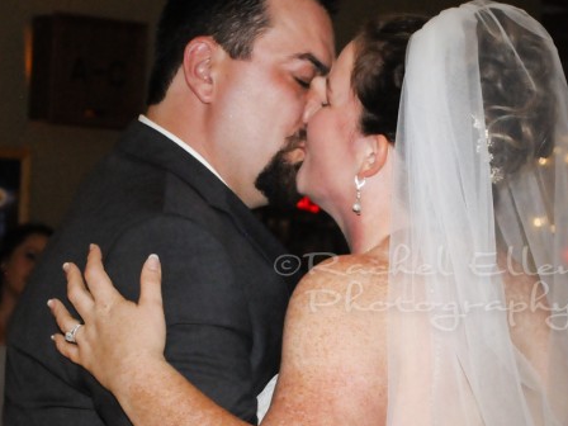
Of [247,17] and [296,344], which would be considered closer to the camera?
[296,344]

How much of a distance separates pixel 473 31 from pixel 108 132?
313cm

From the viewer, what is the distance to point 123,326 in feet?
5.43

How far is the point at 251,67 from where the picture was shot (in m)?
1.98

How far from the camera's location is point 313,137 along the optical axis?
74.5 inches

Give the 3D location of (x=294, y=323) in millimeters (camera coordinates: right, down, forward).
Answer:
(12, 122, 1689)

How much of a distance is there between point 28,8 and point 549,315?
309 cm

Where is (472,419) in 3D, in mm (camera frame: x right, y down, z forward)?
(222, 243, 1798)

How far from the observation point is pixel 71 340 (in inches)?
67.8

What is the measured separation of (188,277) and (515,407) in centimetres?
42

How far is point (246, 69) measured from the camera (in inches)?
77.9

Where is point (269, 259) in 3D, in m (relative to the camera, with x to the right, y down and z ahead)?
(-0.02, 0.06, 1.88)

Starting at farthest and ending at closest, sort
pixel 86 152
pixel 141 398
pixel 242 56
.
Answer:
1. pixel 86 152
2. pixel 242 56
3. pixel 141 398

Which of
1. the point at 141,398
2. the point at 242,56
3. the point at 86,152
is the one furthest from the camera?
the point at 86,152

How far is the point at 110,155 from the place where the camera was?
6.42ft

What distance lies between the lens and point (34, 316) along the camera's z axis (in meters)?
1.83

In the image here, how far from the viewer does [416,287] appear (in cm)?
177

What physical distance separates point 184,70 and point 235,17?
0.09 meters

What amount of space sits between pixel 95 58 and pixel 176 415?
3.26 m

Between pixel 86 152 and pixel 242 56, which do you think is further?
pixel 86 152

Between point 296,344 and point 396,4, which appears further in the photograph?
point 396,4

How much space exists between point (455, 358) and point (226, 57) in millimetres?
500

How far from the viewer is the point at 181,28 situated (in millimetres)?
2012
